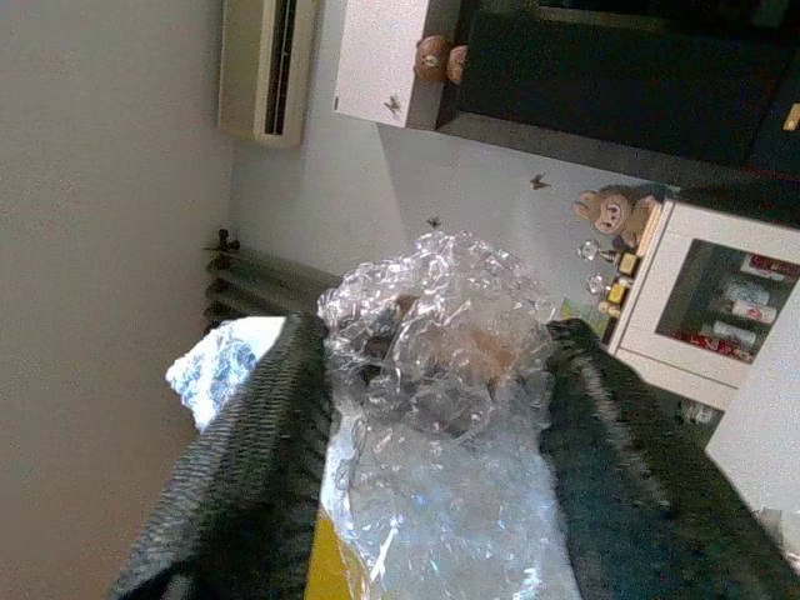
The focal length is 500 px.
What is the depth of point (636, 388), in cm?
7.4
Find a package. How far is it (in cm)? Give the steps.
Pixel: (440, 496)
Endpoints: (339, 430), (547, 412)
Size in pixels = √((547 - 339)² + (430 - 412)²) = 209 px
Actual size ≈ 3.7 cm
Distance from the camera = focal length × actual size / size in pixels = 500 × 3.7 / 209 = 8.9 cm
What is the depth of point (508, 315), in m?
0.091
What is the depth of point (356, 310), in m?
0.094
